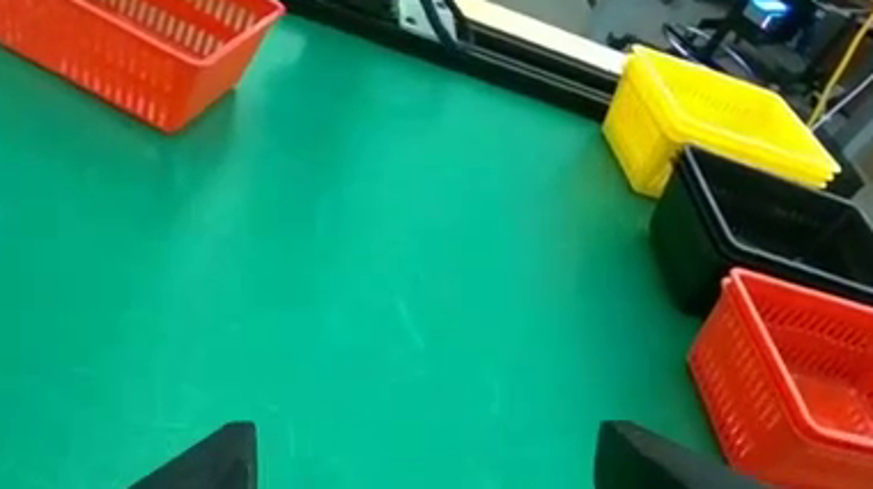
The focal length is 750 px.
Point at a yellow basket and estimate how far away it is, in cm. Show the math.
Position in the image: (782, 150)
Edges: (611, 108), (825, 184)
Span in pixels = √((825 − 611)² + (184 − 108)²) = 227 px
Actual span ≈ 16.3 cm
Distance from the camera = focal length × actual span / span in pixels = 750 × 16.3 / 227 = 53.9 cm
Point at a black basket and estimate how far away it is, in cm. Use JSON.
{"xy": [768, 230], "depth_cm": 53.0}
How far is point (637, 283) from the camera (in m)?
0.48
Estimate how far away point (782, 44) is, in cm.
340.6
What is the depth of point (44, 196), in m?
0.35
